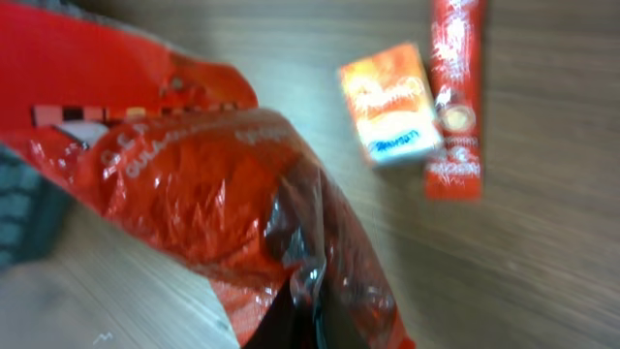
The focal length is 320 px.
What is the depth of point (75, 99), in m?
0.082
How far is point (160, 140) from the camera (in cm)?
8.3
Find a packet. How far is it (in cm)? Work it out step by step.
Pixel: (384, 82)
Edge pixels: (376, 55), (407, 159)
Span in pixels = sqrt((407 - 376)^2 + (159 - 55)^2) = 109 px
Physical span ≈ 7.3 cm
Distance from the camera = focal length * physical span / span in pixels = 320 * 7.3 / 109 = 21.4 cm
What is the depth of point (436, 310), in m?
0.206
